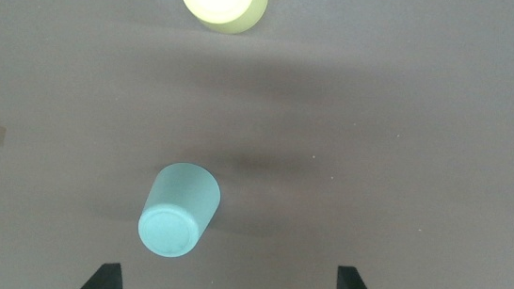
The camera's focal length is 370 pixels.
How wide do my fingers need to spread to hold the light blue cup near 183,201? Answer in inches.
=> 2.5 in
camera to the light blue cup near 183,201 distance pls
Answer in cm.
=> 33.7 cm
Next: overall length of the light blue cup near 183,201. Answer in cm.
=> 9.9 cm
